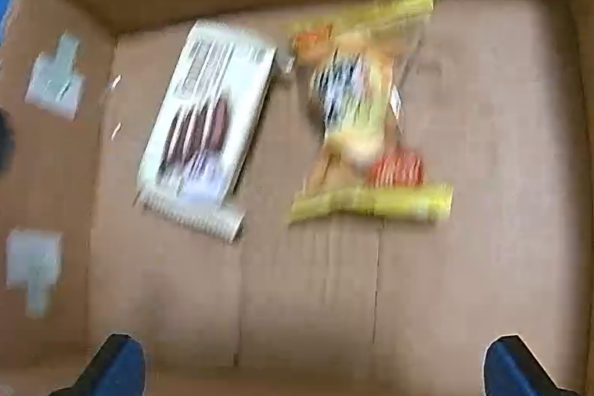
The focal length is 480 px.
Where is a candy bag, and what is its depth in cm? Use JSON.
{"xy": [353, 57], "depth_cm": 22.2}
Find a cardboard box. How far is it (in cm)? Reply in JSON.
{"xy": [340, 336], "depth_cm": 24.6}
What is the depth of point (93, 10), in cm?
27.4
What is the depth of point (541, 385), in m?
0.084
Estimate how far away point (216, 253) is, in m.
0.268
